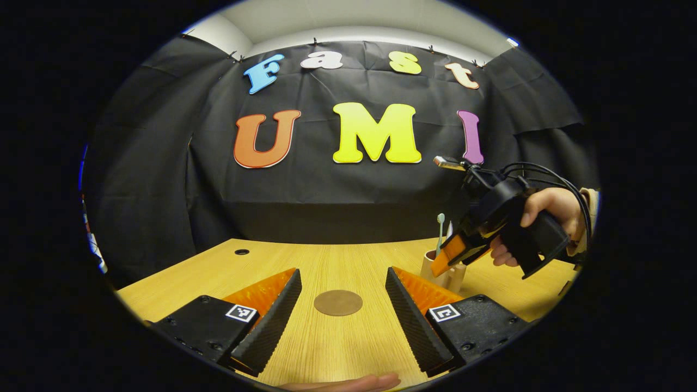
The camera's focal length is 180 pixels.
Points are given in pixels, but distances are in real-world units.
The vector from the point at (442, 129) to the point at (260, 308) has a length of 89.4 centimetres.
The camera is separated from the point at (442, 129) by 66.0 centimetres.
Measured from the camera, the point at (262, 83) is 58.8 centimetres away.
The actual distance between the point at (340, 299) and the point at (408, 231) is close to 47.1 centimetres.
The distance between the lens and the point at (399, 198) is 65.4 centimetres.
